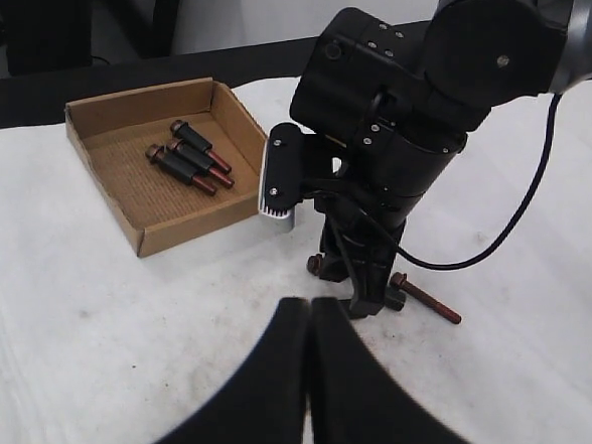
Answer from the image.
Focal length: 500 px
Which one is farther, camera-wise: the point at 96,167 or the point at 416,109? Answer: The point at 96,167
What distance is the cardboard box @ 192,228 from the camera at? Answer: About 16.7 inches
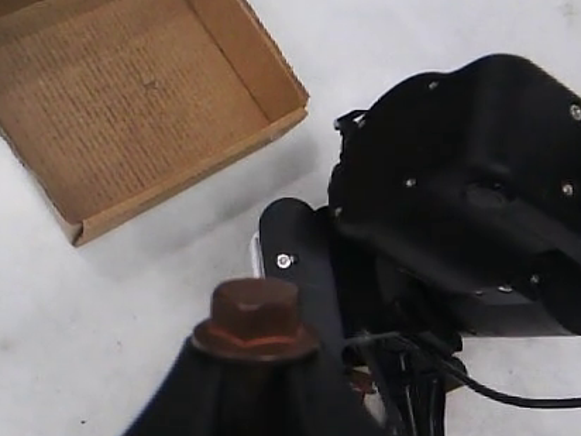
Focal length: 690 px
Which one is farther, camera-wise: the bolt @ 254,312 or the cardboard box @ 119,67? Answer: The cardboard box
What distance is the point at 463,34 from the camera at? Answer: About 20.9 inches
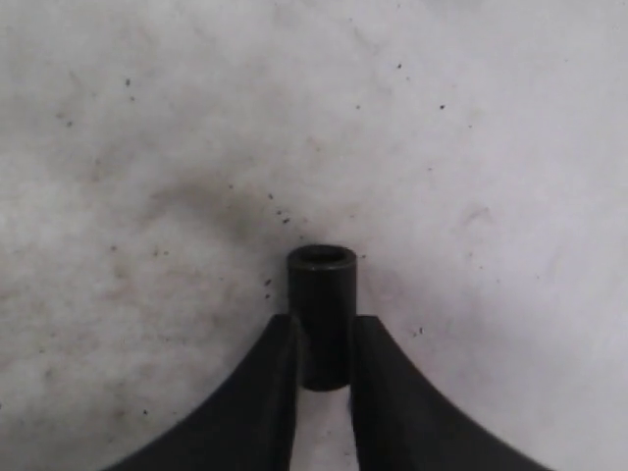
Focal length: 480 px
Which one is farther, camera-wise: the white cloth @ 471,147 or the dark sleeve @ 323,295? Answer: The white cloth
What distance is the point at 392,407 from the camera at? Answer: About 3.0 inches
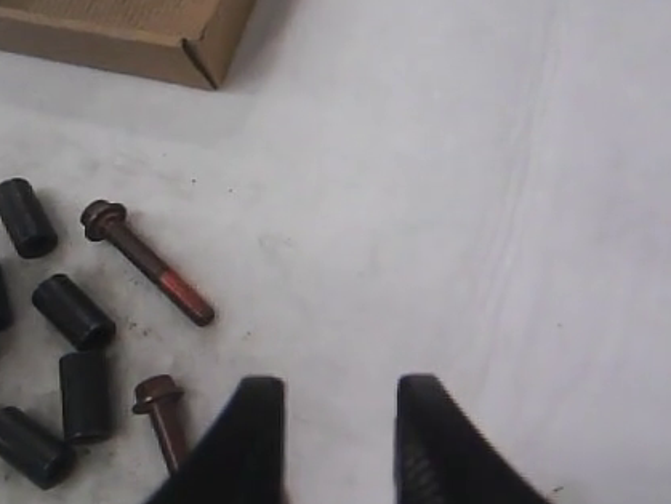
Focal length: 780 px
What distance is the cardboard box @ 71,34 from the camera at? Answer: About 14.0 inches
